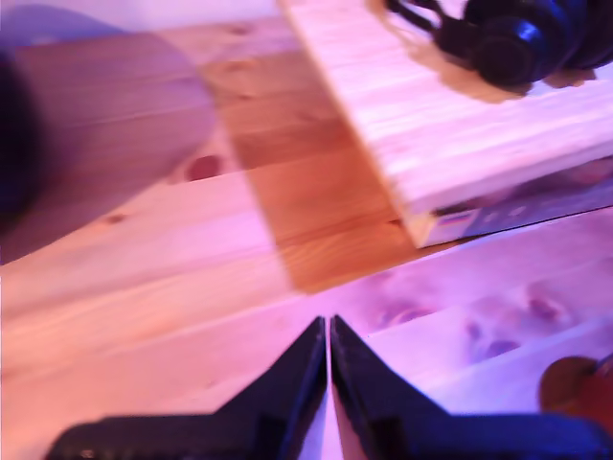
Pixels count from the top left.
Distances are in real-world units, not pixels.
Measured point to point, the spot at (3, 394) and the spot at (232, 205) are 223 millimeters apart.
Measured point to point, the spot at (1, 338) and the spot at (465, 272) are 377 millimeters apart.
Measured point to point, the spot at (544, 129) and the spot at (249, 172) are 258 millimeters apart.
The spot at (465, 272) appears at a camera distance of 390 millimeters.
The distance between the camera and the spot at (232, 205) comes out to 405 millimeters.
